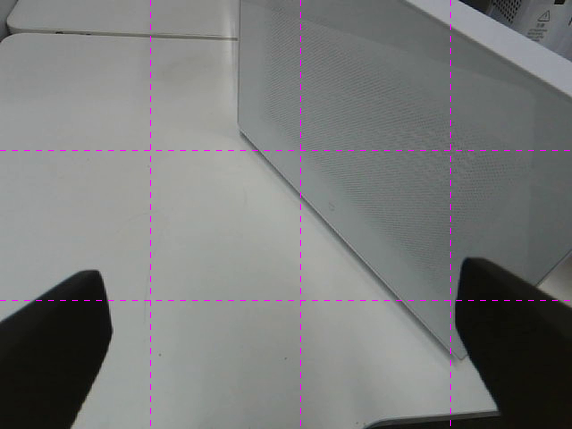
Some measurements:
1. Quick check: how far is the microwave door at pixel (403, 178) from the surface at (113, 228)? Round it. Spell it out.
twenty-nine centimetres
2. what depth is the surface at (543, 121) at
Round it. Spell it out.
twenty-three centimetres
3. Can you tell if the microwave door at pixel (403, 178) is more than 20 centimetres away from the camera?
yes
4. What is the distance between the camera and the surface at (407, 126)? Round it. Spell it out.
thirty-one centimetres
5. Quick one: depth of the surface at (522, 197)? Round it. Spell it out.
twenty-six centimetres
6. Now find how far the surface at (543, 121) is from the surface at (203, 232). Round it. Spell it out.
thirty-two centimetres
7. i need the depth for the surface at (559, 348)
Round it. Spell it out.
eight centimetres
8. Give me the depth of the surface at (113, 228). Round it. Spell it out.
forty-five centimetres
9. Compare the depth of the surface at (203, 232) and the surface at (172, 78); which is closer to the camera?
the surface at (203, 232)
